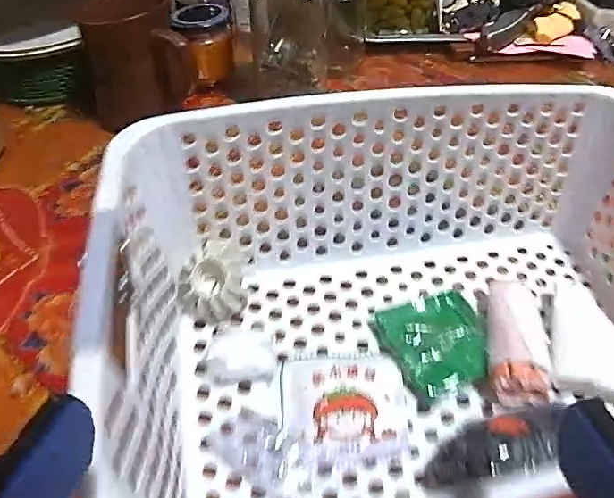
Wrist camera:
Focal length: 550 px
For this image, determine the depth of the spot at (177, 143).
Roughly 278 millimeters.
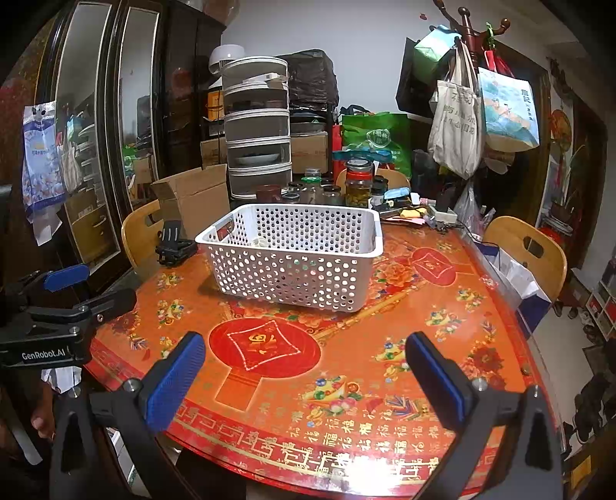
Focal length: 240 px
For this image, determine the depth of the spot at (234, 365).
Roughly 307 millimeters.
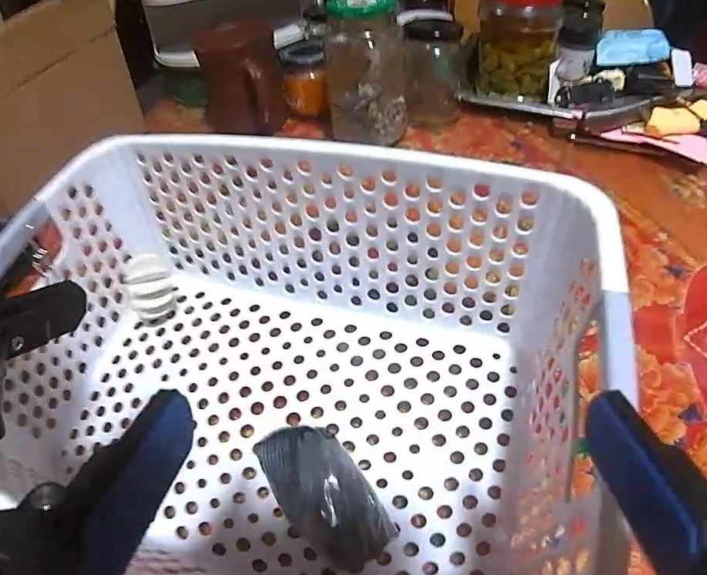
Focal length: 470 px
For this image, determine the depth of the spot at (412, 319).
Roughly 294 millimeters.
